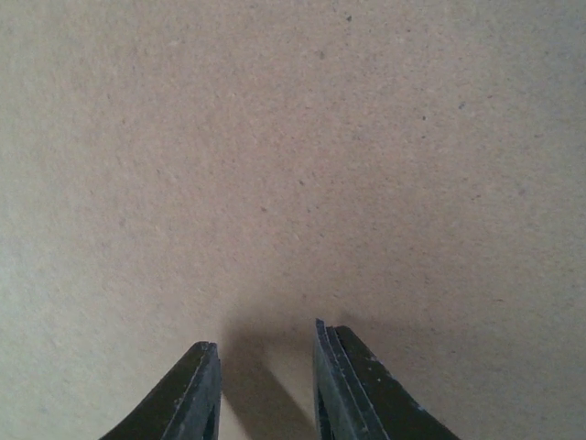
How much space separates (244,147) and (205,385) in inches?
2.15

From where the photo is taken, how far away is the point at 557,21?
0.094m

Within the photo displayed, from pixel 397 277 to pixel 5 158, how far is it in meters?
0.106

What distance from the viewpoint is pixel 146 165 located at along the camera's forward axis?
97mm

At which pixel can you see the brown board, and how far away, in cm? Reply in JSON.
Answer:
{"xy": [239, 137], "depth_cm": 9.6}

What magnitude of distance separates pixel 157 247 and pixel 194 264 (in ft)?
0.035

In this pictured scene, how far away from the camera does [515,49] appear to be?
0.094m

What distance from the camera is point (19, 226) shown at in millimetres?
99

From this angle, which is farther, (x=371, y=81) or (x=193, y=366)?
(x=371, y=81)

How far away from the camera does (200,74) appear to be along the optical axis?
9.8 centimetres

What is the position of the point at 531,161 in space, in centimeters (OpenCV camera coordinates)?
(5.3, -1.3, 9.2)

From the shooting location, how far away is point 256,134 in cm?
9.6

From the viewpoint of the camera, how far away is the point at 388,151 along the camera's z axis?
9.4cm

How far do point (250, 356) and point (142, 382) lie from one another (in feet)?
0.093

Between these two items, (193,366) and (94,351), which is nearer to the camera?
(193,366)

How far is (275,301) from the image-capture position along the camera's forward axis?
94 millimetres

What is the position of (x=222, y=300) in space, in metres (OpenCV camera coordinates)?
(-0.017, 0.020, 0.095)
